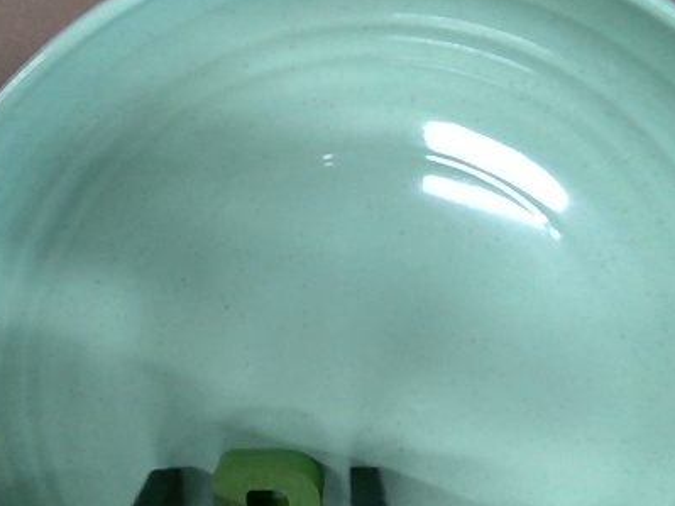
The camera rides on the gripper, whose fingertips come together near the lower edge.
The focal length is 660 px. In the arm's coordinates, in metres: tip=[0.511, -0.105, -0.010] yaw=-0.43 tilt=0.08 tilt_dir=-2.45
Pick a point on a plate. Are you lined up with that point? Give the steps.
Plate: at (471, 295)
Where the gripper would land: (263, 503)
Gap right in the image ≈ 0.047 m
Gap up in the image ≈ 0.055 m
Image right, in the arm's axes = (cos(yaw), sin(yaw)) = (cos(-0.43), sin(-0.43)) = (0.909, -0.417)
Image up, in the arm's axes = (-sin(yaw), cos(yaw)) = (0.417, 0.909)
Move = gap right × image right + gap up × image up = 0.047 × (0.909, -0.417) + 0.055 × (0.417, 0.909) = (0.066, 0.030) m
Goal = tip + move = (0.511, -0.105) + (0.066, 0.030) = (0.577, -0.075) m
Distance to move = √(0.066² + 0.030²) = 0.072 m
Lined up (within 0.02 m)? 0.072 ≥ 0.02, so no
